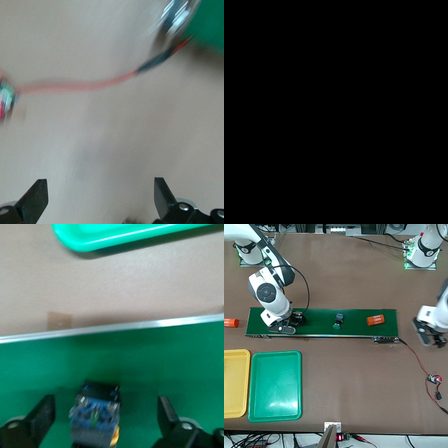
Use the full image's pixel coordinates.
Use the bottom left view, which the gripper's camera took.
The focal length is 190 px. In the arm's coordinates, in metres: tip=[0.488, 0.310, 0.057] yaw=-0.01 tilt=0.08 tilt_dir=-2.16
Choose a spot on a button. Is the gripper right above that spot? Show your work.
Button: pixel (94, 415)
Where the gripper would land: (108, 401)
Error right in the picture ≈ -0.007 m
Error up in the picture ≈ 0.005 m (measured parallel to the ground, though from here the point appears below the landing spot)
Picture right, in the arm's axes = (cos(yaw), sin(yaw)) = (cos(-0.01), sin(-0.01)) = (1.000, -0.010)
Picture up, in the arm's axes = (-sin(yaw), cos(yaw)) = (0.010, 1.000)
Move = error right × picture right + error up × picture up = -0.007 × (1.000, -0.010) + 0.005 × (0.010, 1.000) = (-0.007, 0.005) m
Target = tip + move = (0.488, 0.310) + (-0.007, 0.005) = (0.481, 0.315) m
Length of the move = √((-0.007)² + 0.005²) = 0.009 m
Lined up (within 0.02 m)? 0.009 < 0.02, so yes
